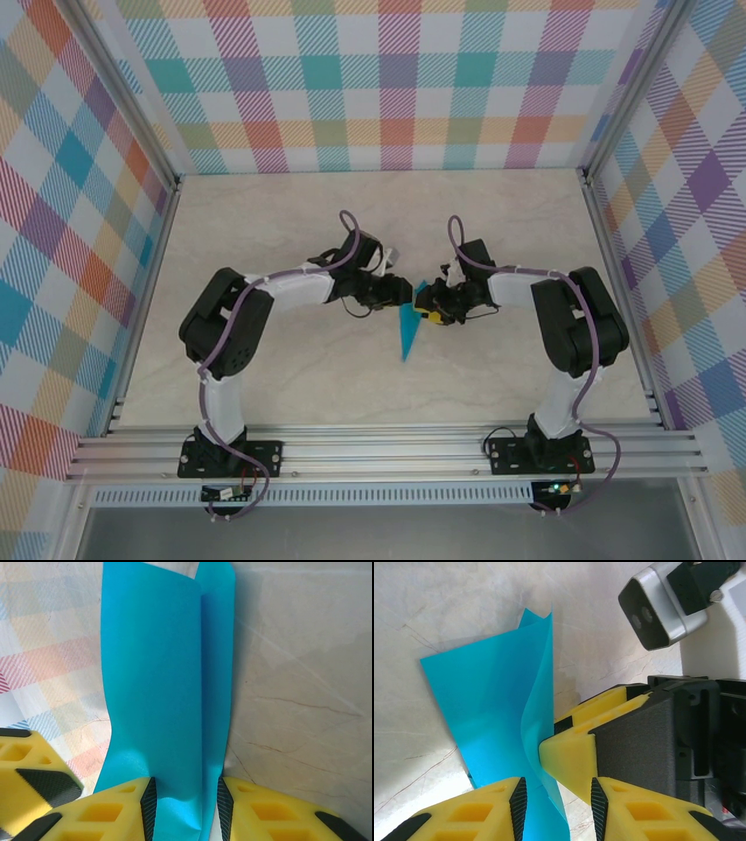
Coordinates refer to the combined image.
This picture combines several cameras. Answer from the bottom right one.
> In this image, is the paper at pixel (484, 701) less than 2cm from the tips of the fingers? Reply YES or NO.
NO
